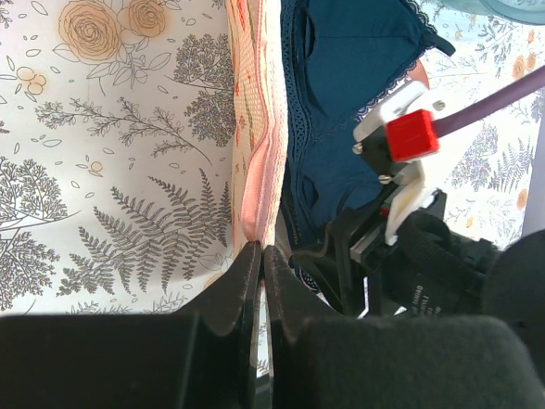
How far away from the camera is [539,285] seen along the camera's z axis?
0.120 metres

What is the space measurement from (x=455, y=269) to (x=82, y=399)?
0.653ft

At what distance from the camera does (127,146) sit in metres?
0.271

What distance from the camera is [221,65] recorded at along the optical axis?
0.299 meters

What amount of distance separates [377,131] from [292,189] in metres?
0.152

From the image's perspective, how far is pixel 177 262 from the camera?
31.3cm

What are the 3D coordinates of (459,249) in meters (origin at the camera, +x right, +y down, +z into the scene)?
(0.102, 0.024, 0.200)

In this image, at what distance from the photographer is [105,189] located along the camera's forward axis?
0.879ft

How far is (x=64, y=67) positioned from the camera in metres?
0.238

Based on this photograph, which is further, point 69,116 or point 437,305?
point 69,116

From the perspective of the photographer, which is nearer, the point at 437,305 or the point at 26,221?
the point at 437,305

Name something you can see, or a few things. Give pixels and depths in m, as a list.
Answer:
- peach-pink padded laundry bag (257, 121): 0.138 m

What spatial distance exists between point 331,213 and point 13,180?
254mm

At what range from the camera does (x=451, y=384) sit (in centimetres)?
3.0

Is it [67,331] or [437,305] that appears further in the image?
[437,305]

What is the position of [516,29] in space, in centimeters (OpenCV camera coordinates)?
(36.4, -26.1, 54.3)

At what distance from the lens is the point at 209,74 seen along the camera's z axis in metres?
0.295

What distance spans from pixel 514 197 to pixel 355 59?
1.654 feet
